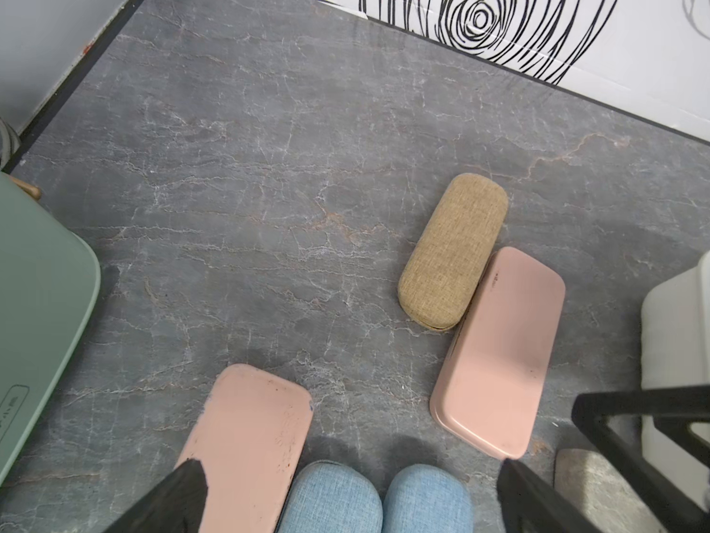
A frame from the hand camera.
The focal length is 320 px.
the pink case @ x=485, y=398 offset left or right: 9.8cm right
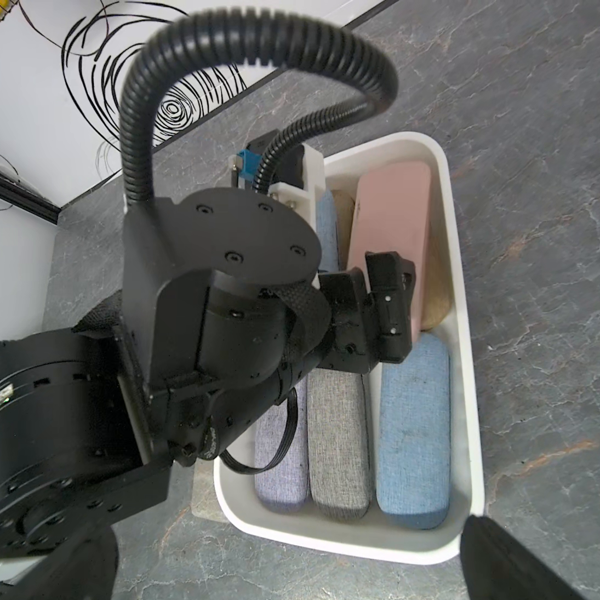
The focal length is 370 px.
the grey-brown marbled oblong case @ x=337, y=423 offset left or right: 4.4cm right
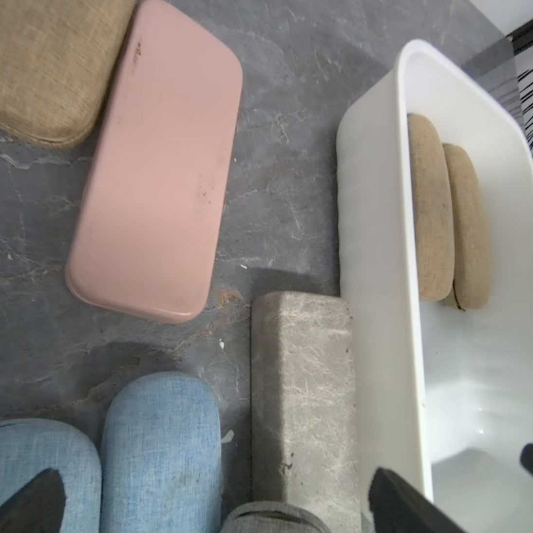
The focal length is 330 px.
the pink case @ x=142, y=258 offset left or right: 3.7cm left
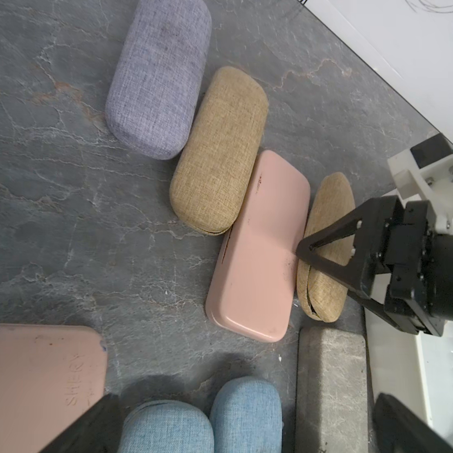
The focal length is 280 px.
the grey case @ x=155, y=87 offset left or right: 6.8cm left
